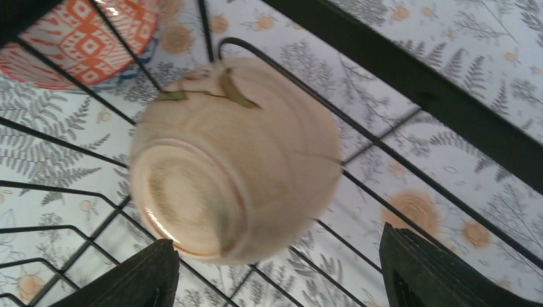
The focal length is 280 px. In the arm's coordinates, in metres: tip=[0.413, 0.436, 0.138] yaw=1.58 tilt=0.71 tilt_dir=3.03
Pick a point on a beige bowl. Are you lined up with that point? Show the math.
Beige bowl: at (236, 151)
Where the gripper would land if it went straight down: (272, 248)
Offset right in the picture ≈ -0.017 m
Offset up in the picture ≈ 0.038 m
Picture right, in the arm's axes = (cos(yaw), sin(yaw)) = (cos(1.58), sin(1.58)) = (-0.009, 1.000)
Picture up, in the arm's axes = (-sin(yaw), cos(yaw)) = (-1.000, -0.009)
Move = offset right × picture right + offset up × picture up = -0.017 × (-0.009, 1.000) + 0.038 × (-1.000, -0.009) = (-0.038, -0.017) m
Goal = tip + move = (0.413, 0.436) + (-0.038, -0.017) = (0.375, 0.419) m
Distance to move = √((-0.038)² + (-0.017)²) = 0.042 m
Lined up (within 0.02 m)? 0.042 ≥ 0.02, so no
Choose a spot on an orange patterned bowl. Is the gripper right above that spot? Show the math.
Orange patterned bowl: at (70, 35)
Where the gripper would land if it went straight down: (272, 248)
Offset right in the picture ≈ -0.164 m
Offset up in the picture ≈ 0.164 m
Picture right, in the arm's axes = (cos(yaw), sin(yaw)) = (cos(1.58), sin(1.58)) = (-0.009, 1.000)
Picture up, in the arm's axes = (-sin(yaw), cos(yaw)) = (-1.000, -0.009)
Move = offset right × picture right + offset up × picture up = -0.164 × (-0.009, 1.000) + 0.164 × (-1.000, -0.009) = (-0.163, -0.165) m
Goal = tip + move = (0.413, 0.436) + (-0.163, -0.165) = (0.250, 0.271) m
Distance to move = √((-0.163)² + (-0.165)²) = 0.232 m
Lined up (within 0.02 m)? 0.232 ≥ 0.02, so no
